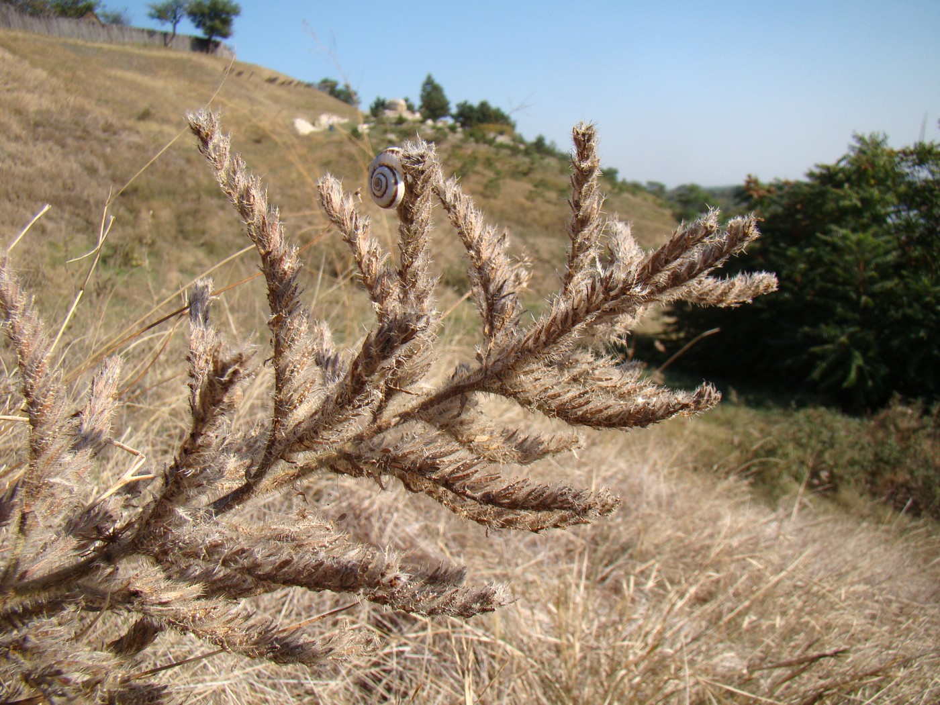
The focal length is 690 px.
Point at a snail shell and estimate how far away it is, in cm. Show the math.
Position in the image: (387, 178)
Edge pixels: (387, 207), (389, 147)
Apparent size = √((389 − 387)² + (207 − 147)²) = 60 px
Physical size ≈ 1.4 cm
Distance = focal length × physical size / apparent size = 690 × 1.4 / 60 = 16.1 cm
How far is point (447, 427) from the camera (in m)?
0.176
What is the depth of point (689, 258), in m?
0.155
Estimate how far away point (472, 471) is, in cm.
16.7
